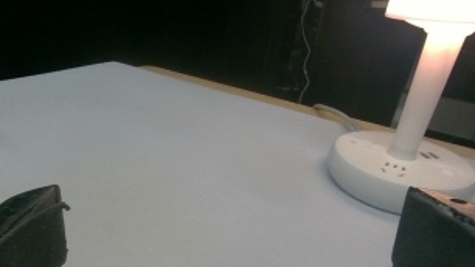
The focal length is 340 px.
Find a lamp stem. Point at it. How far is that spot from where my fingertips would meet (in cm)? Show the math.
Where the fingertips would meet: pixel (220, 199), depth ≈ 11.2 cm
Lamp stem: pixel (444, 42), depth ≈ 24.6 cm
Forward = object depth - fingertip depth = 24.6 - 11.2 = 13.4 cm
Right of the fingertips ≈ 17.6 cm
Down from the fingertips ≈ -10.7 cm
Total distance = √(forward² + right² + down²) = √(13.4² + 17.6² + (-10.7)²) = 24.6 cm
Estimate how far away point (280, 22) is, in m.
1.802
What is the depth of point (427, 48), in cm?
25.7
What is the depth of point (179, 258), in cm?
22.2
